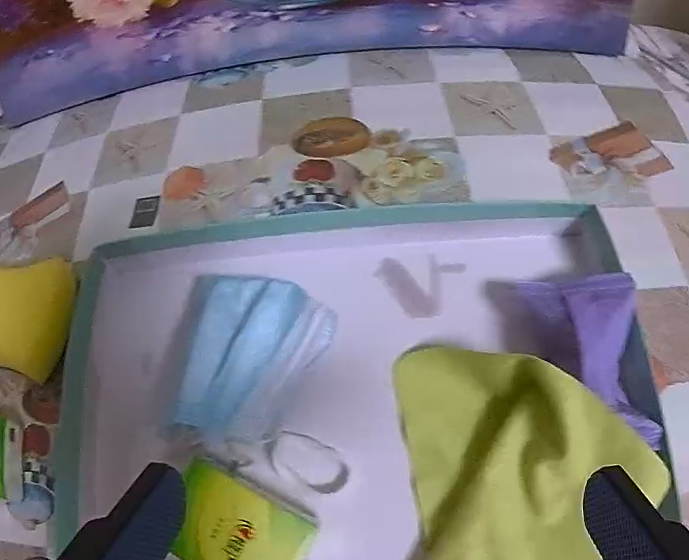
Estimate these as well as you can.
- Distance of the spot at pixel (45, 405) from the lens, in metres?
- 0.249 m
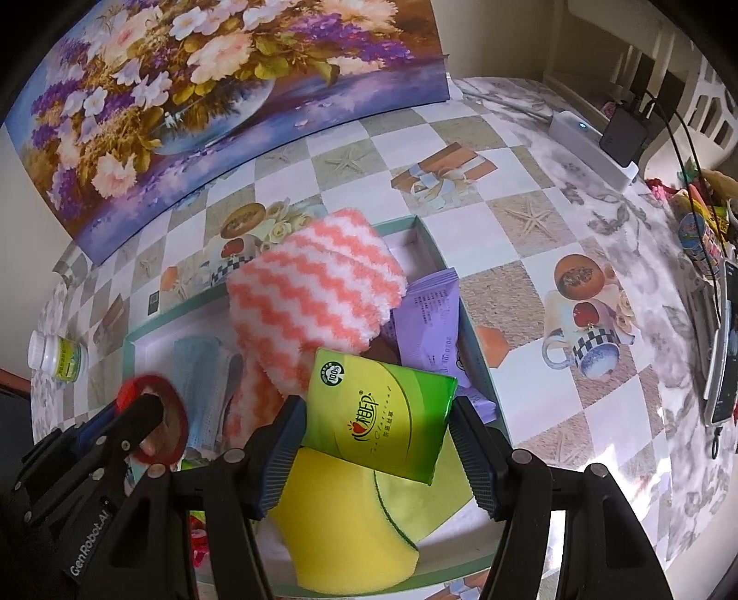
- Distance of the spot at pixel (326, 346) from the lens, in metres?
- 0.148 m
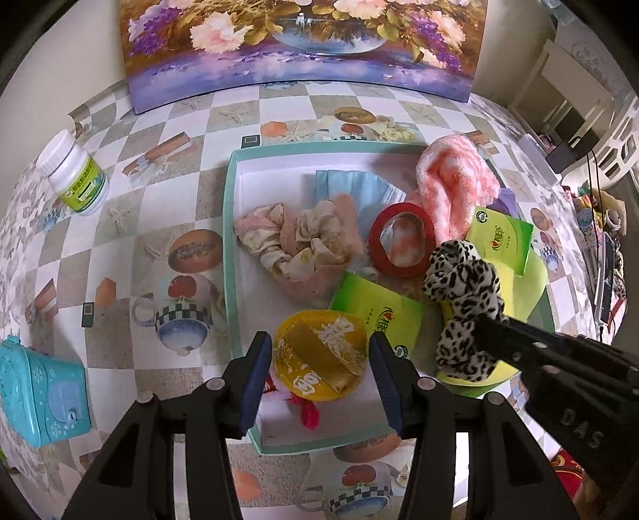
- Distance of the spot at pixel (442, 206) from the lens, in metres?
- 0.175 m
